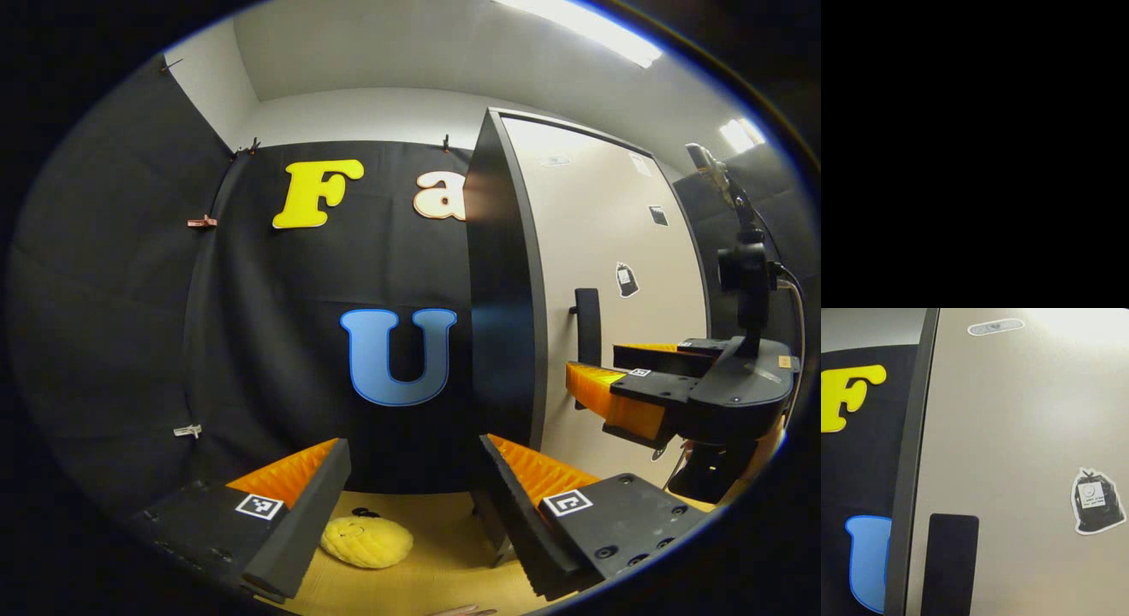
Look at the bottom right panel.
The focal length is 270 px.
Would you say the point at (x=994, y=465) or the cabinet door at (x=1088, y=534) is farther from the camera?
The point at (x=994, y=465), I'd say.

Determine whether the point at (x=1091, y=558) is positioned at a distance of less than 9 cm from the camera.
Nope.

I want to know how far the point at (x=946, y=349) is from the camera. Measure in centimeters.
It's roughly 26.8 cm from the lens.

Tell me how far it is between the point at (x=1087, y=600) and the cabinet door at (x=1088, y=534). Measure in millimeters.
I'd say 56 mm.

